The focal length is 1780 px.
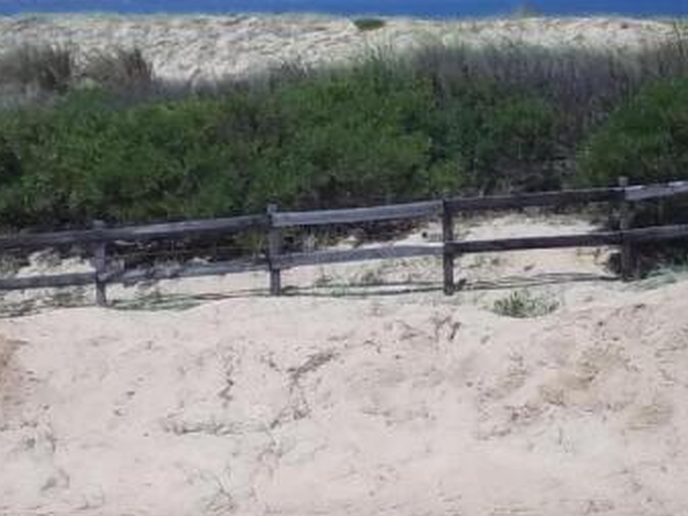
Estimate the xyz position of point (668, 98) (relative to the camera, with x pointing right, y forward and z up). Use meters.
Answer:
(4.03, 22.38, 1.98)

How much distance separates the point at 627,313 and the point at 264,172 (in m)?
7.13

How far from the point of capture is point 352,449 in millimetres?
16139

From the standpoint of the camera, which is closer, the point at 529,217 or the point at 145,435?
the point at 145,435

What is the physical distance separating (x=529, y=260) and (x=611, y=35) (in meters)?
19.7

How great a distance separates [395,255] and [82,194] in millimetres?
5515

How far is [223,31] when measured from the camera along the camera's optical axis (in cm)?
4520

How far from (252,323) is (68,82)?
66.1 ft

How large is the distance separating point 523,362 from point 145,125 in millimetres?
9148

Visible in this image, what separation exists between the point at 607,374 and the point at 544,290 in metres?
2.71

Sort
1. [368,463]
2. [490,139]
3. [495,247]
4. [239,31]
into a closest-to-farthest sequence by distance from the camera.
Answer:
[368,463]
[495,247]
[490,139]
[239,31]

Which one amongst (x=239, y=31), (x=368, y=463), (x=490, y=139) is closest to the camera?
(x=368, y=463)

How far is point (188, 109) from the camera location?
24.8 meters

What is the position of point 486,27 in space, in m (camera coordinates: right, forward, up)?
(3.35, 42.12, 5.42)

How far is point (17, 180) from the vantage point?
24116mm

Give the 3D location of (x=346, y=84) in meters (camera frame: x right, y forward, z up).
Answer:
(0.03, 25.70, 2.50)

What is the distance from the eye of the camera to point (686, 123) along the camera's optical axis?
71.6 feet

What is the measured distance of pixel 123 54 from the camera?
122 ft

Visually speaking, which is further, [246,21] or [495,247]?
[246,21]

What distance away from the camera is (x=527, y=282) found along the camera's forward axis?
19.9 m

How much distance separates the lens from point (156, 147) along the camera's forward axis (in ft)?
77.8

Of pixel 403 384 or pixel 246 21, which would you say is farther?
pixel 246 21

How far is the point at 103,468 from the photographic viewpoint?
16.2 meters
